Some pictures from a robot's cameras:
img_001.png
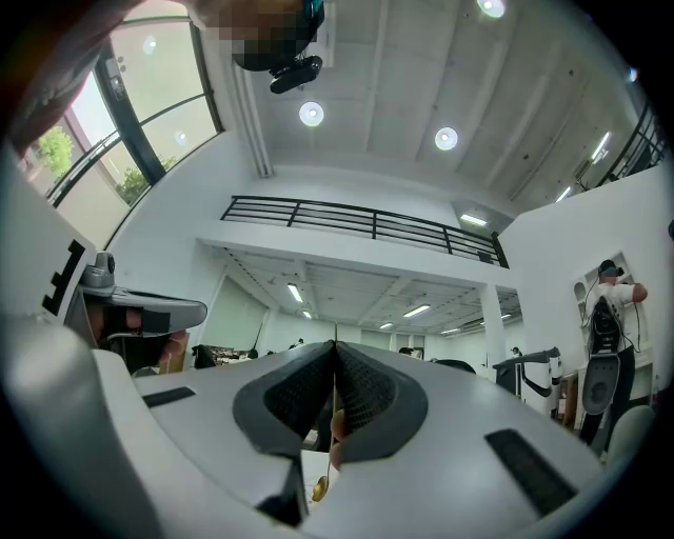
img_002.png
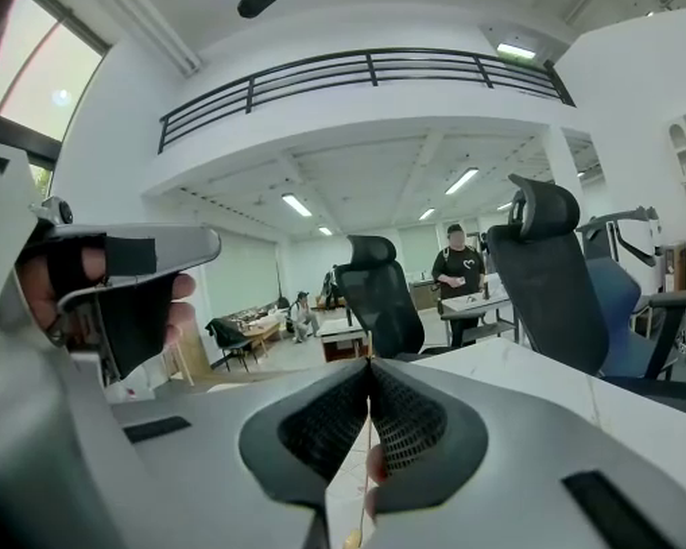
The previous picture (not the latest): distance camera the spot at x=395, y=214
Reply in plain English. About 9.0 ft.
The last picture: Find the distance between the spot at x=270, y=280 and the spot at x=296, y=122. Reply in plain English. Estimated: 14.5 ft.
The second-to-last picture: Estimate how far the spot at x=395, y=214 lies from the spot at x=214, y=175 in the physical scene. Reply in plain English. The distance is about 11.3 ft.
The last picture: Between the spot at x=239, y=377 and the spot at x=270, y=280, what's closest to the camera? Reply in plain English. The spot at x=239, y=377, by the look of it.
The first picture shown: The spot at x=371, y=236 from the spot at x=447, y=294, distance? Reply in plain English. That's roughly 7.2 ft.
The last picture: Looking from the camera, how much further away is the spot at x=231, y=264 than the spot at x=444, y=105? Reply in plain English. It's 8.0 ft farther away.
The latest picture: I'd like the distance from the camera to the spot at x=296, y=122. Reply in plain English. The spot at x=296, y=122 sits about 5.3 ft away.
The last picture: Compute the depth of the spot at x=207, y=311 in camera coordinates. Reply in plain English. Roughly 9.9 ft.
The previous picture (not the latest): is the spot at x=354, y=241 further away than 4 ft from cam yes
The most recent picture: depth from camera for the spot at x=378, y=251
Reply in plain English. Around 3.3 ft.
